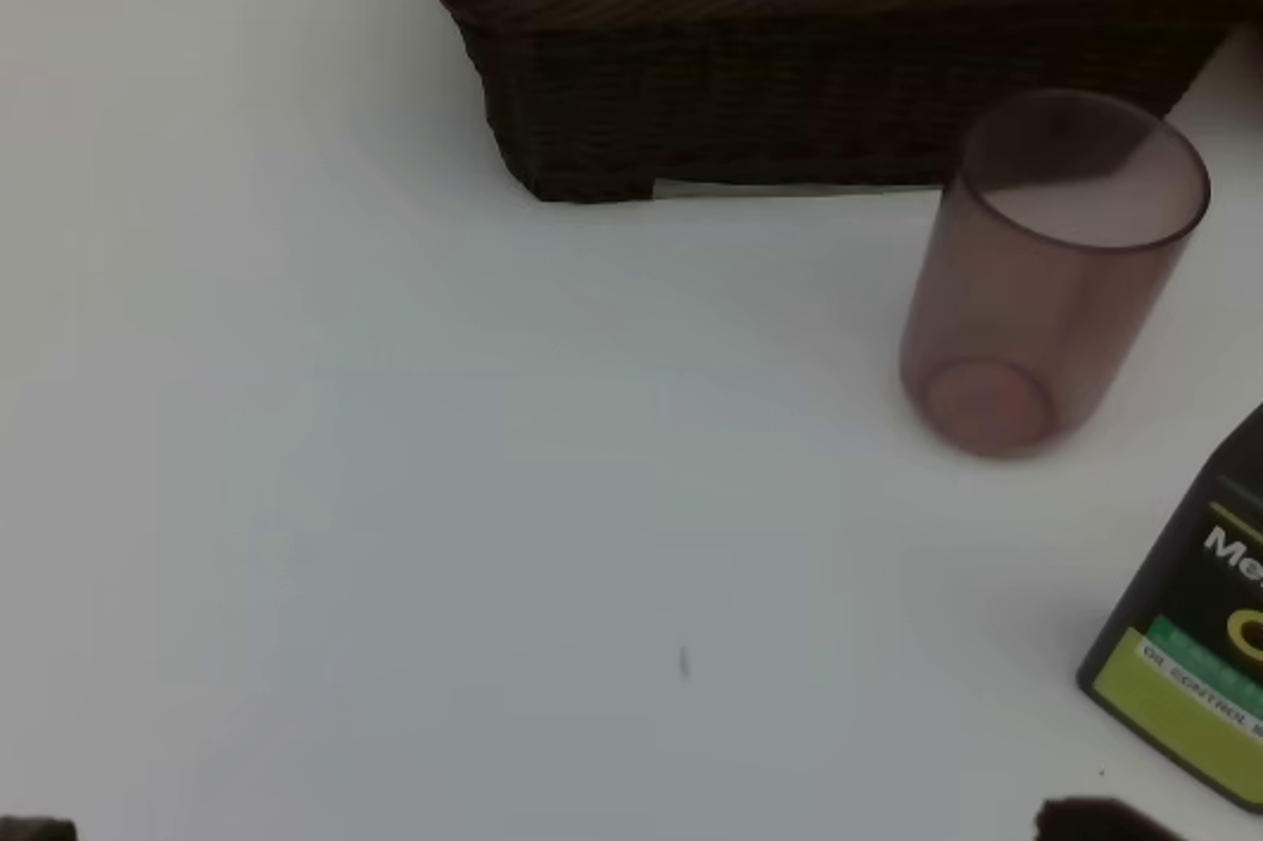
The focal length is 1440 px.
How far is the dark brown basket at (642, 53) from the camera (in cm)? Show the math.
True span ≈ 24.9 cm
Edge pixels: (475, 62), (1202, 62)
Apparent span = 1202 − 475 = 727 px
Distance from the camera = focal length × true span / apparent span = 1440 × 24.9 / 727 = 49.3 cm
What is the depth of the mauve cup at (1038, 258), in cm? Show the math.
True span ≈ 11.5 cm
Edge pixels: (941, 435), (1125, 102)
Apparent span = √((1125 − 941)² + (435 − 102)²) = 380 px
Distance from the camera = focal length × true span / apparent span = 1440 × 11.5 / 380 = 43.6 cm
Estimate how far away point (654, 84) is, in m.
0.512
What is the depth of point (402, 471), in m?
0.477
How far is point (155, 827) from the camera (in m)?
0.395
